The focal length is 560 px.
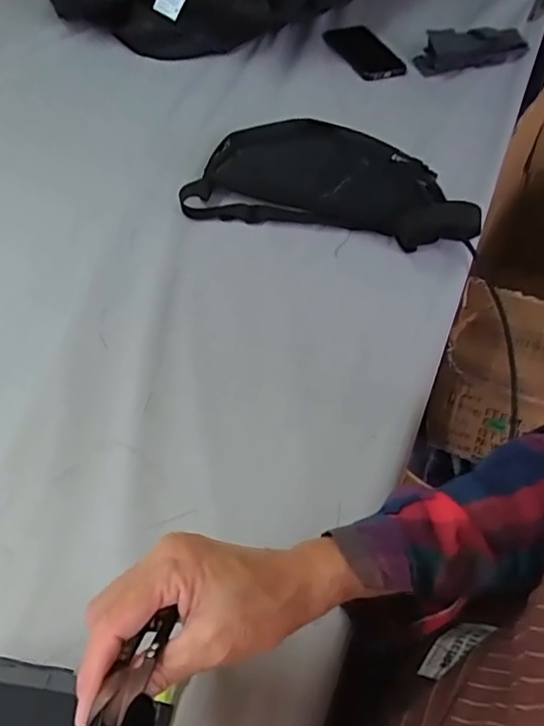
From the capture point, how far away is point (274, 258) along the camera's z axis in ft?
2.091

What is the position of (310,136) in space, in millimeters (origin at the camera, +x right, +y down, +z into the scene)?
(44, -259, 637)

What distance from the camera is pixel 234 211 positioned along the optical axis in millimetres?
649

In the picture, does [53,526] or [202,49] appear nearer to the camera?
[53,526]

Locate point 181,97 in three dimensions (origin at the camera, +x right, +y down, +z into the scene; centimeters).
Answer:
(-15.3, -45.1, 94.9)

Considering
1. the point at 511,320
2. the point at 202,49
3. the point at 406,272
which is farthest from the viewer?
the point at 202,49

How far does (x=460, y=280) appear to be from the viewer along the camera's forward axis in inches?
24.63

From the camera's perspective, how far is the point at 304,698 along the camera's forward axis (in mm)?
358

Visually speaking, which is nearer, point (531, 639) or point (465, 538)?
point (531, 639)

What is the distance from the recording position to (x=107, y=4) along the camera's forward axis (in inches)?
32.63

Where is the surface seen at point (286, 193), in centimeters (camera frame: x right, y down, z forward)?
(1.7, -19.4, 64.2)

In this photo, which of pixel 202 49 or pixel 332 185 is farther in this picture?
pixel 202 49

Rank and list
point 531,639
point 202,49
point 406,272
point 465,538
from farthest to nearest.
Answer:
point 202,49
point 406,272
point 465,538
point 531,639

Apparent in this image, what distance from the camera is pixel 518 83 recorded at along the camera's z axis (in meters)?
1.017

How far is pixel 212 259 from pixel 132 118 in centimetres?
56.4

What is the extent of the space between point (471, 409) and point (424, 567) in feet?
2.006

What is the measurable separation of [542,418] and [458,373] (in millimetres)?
132

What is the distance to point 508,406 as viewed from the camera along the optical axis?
2.695 ft

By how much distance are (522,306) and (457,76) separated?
1.491 feet

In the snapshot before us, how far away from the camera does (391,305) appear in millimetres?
632

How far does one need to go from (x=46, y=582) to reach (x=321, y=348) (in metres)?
0.366

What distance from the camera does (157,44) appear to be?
84.5 cm

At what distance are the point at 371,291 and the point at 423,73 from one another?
448mm
